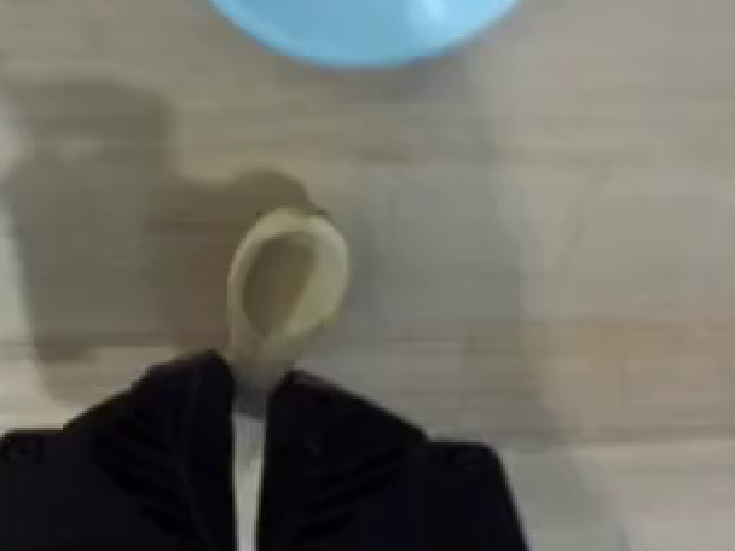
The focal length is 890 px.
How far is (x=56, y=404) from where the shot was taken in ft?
0.71

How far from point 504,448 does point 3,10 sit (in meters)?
0.18

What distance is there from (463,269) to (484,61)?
53mm

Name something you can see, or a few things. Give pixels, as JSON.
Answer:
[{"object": "wooden spoon", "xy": [281, 291]}]

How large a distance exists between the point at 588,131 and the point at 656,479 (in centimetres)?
13.0

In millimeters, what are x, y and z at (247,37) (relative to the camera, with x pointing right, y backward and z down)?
(-24, -175, -47)

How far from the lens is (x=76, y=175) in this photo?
0.18 metres

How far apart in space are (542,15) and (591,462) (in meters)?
0.14

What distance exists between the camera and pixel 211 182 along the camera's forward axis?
0.626 feet

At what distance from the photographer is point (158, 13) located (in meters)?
0.17

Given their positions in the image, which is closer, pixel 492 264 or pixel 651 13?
pixel 651 13

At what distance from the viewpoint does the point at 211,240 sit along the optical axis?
200 mm

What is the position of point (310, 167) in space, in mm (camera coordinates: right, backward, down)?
(-13, -195, -23)

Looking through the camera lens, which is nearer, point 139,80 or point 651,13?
point 139,80

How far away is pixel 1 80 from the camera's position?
167 millimetres

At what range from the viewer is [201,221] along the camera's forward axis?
19.6cm

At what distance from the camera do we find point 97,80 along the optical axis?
0.565 ft

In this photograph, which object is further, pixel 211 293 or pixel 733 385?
pixel 733 385
